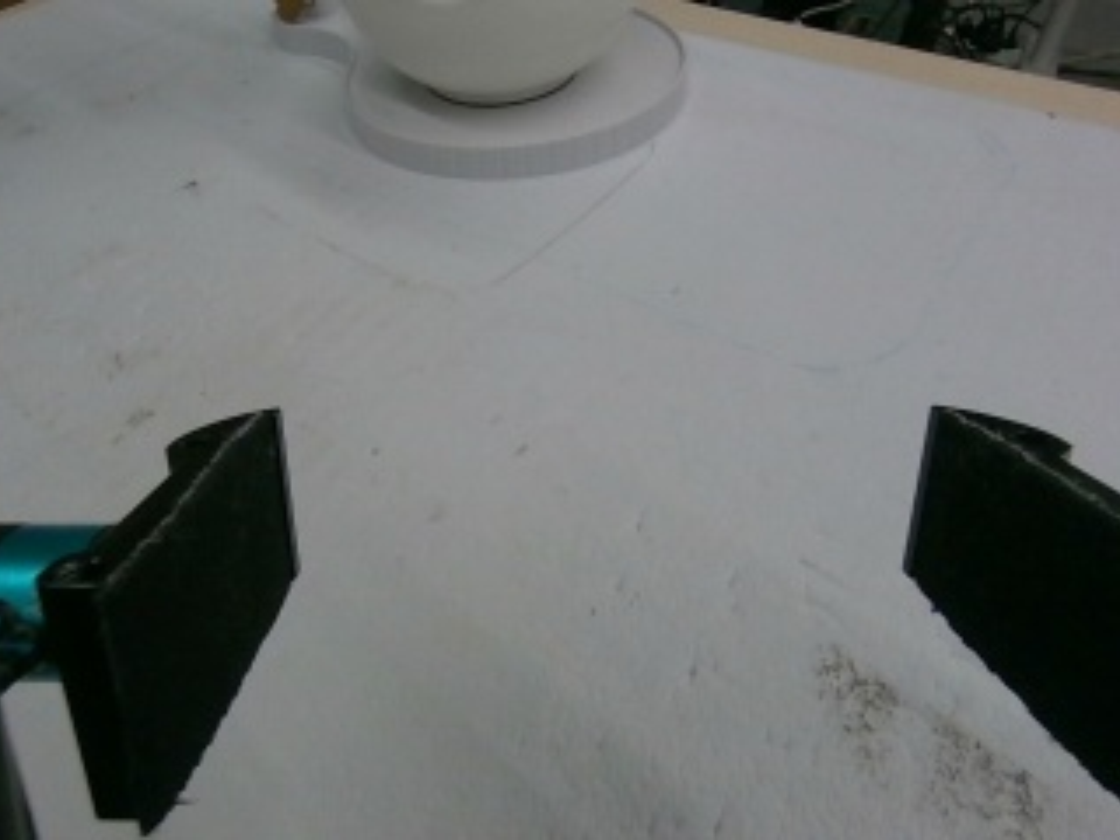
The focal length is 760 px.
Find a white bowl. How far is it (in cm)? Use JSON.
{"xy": [491, 50], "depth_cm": 30.3}
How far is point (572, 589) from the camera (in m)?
0.195
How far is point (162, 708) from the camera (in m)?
0.069
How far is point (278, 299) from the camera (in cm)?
28.4
